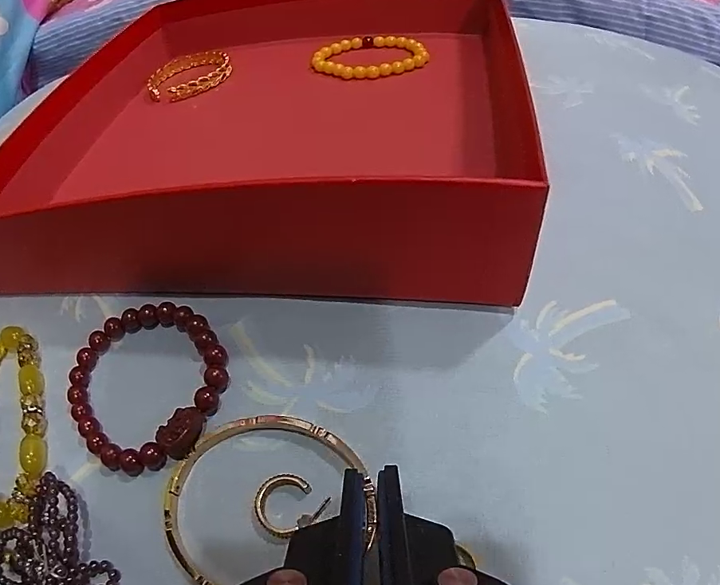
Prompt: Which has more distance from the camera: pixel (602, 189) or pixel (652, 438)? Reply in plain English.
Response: It would be pixel (602, 189).

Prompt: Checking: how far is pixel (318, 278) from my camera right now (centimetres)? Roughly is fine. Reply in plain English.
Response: It's 16 cm away.

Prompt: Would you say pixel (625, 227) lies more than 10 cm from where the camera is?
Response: yes

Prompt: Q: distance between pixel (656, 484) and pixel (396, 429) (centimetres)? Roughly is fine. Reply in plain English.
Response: approx 8 cm

